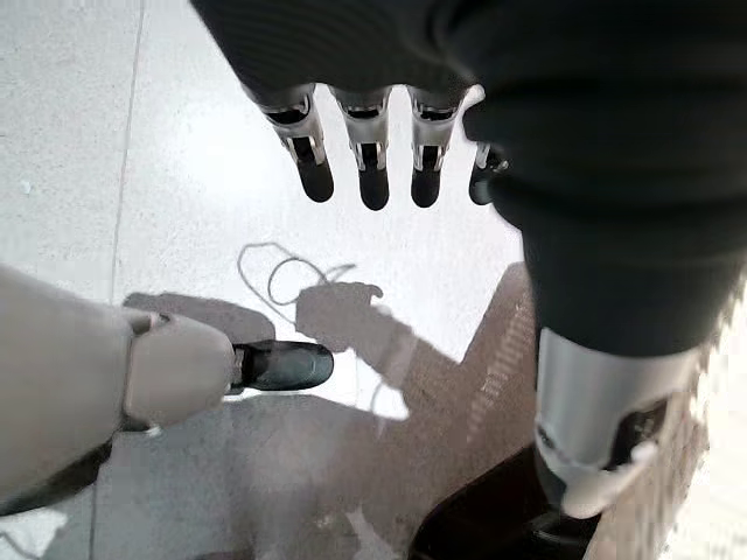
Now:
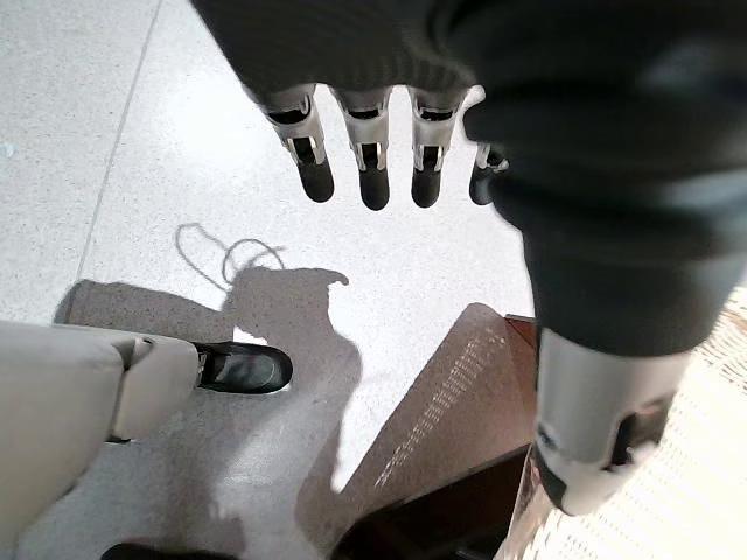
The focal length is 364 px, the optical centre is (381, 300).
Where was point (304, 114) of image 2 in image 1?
on the gripper
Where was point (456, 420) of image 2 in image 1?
[518, 390]
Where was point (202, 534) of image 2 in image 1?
[273, 544]
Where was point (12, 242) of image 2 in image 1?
[42, 275]
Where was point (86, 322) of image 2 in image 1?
hidden
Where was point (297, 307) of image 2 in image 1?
[328, 296]
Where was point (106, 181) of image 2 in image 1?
[121, 200]
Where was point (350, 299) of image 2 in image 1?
[382, 279]
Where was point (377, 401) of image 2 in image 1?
[428, 382]
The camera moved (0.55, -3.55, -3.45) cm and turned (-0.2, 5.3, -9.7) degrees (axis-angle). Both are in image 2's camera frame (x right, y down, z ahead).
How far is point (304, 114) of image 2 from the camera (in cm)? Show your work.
In image 1: it moves with the camera, so can't triangulate
Estimated depth ~ 12.2 cm
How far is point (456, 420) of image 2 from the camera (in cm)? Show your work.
In image 1: (518, 390)
Lens distortion: small
Without the rotation = (518, 390) rotated by (0.2, -5.3, 9.7) degrees = (464, 405)
Parallax in y = 405 - 420 = -15 px
Pixels from centre = 405 - 300 = 105 px
Depth = (focal length * move down - pixels from centre * move ahead) / parallax = (364 * (-3.55) - 105 * (-3.45)) / (-15) = (-1292.2 - (-362.25)) / (-15) = -929.95 / (-15) = 62.0 cm
